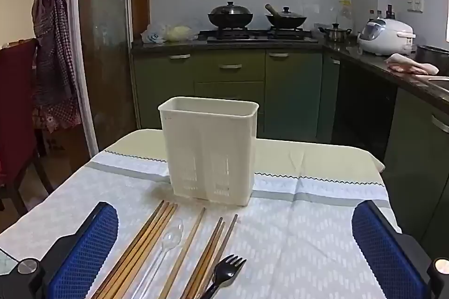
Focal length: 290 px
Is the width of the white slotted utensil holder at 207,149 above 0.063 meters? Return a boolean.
True

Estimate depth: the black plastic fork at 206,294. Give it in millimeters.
288 millimeters

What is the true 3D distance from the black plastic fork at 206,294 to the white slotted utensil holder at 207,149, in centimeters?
20.4 centimeters

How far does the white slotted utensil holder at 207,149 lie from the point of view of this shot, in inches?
16.4 inches

